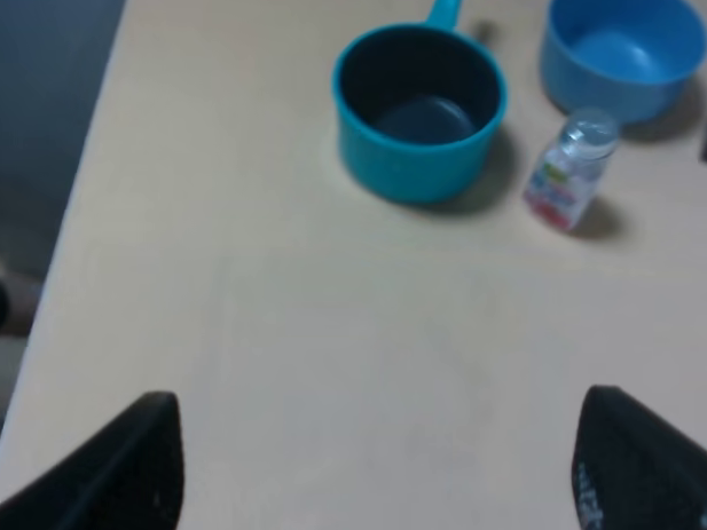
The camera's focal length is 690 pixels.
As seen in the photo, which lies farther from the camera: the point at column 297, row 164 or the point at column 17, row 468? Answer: The point at column 297, row 164
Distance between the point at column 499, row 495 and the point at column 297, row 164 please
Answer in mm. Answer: ~234 mm
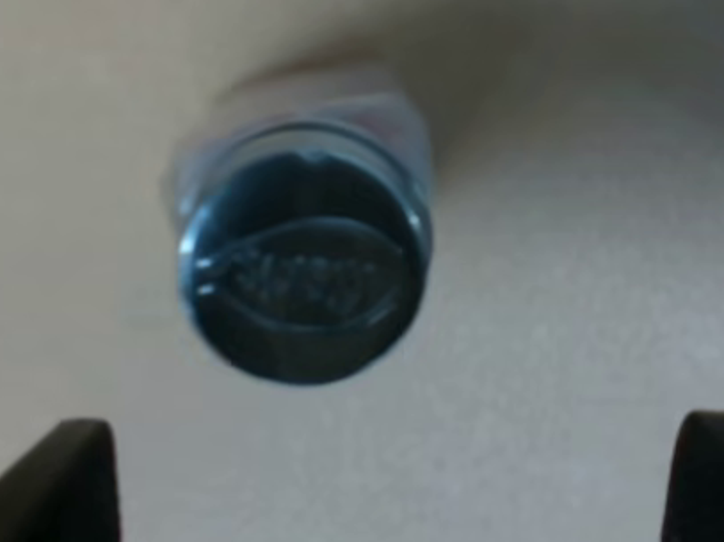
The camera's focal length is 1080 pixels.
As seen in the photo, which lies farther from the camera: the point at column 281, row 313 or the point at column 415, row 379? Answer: The point at column 415, row 379
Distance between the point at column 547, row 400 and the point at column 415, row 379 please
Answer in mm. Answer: ~26 mm
